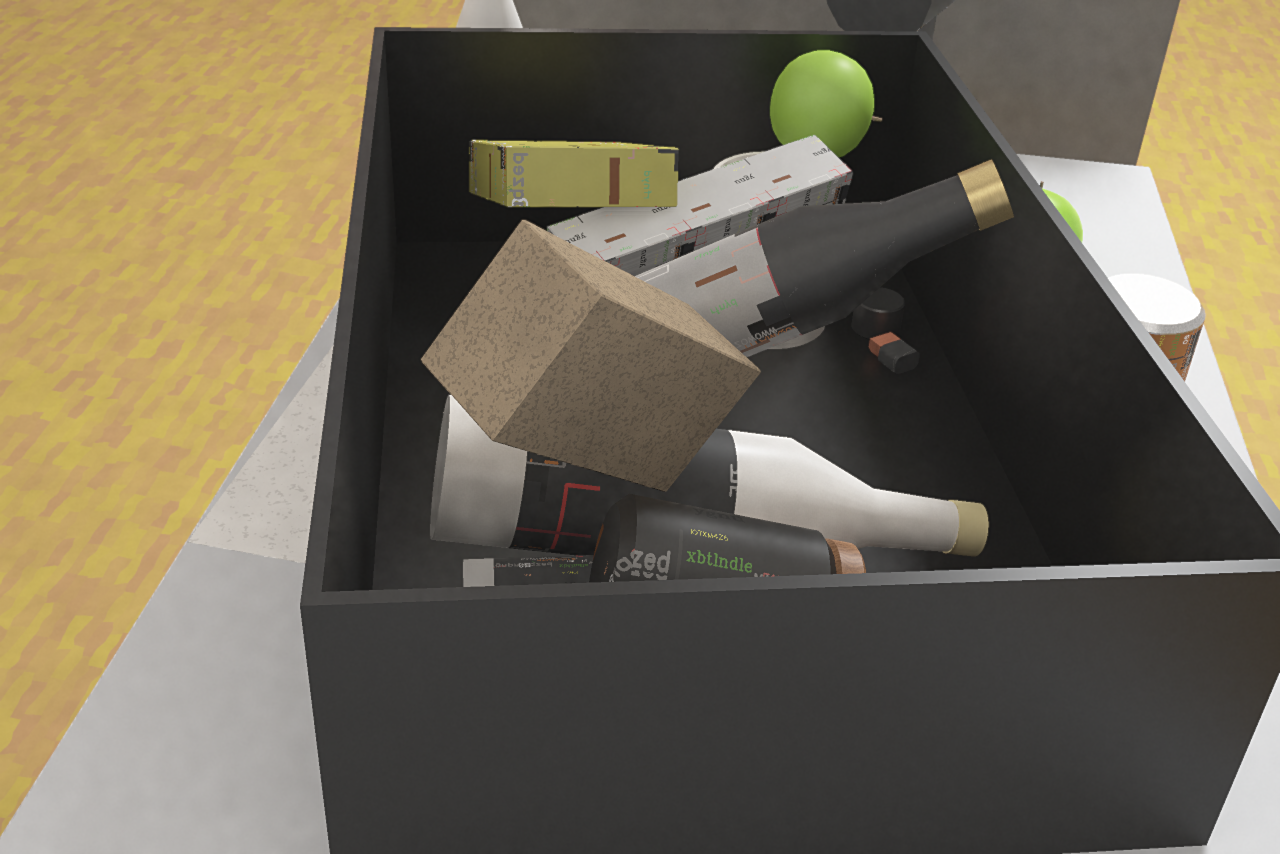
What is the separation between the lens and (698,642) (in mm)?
561

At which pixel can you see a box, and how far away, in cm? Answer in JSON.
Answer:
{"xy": [587, 363], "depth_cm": 58.9}

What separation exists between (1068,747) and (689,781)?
0.165m

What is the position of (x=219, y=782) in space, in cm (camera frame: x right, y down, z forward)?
(-19.7, 16.7, 67.5)

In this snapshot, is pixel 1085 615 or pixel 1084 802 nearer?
pixel 1085 615

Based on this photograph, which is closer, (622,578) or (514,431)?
(514,431)

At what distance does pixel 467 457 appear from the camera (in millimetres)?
715

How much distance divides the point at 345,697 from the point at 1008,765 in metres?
0.285

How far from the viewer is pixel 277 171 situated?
2.979 meters

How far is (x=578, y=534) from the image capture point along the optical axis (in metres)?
0.735

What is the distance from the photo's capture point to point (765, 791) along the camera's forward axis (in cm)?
61.7

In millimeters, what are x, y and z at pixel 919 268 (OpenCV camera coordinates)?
(206, -117, 1063)

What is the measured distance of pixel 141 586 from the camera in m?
1.937

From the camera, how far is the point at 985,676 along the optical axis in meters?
0.589

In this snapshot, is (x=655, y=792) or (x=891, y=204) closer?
(x=655, y=792)

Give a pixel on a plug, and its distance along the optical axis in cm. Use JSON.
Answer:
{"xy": [894, 353], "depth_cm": 98.1}

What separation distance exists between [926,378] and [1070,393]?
192 millimetres

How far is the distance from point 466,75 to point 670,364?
485 millimetres

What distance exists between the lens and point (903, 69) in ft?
3.498
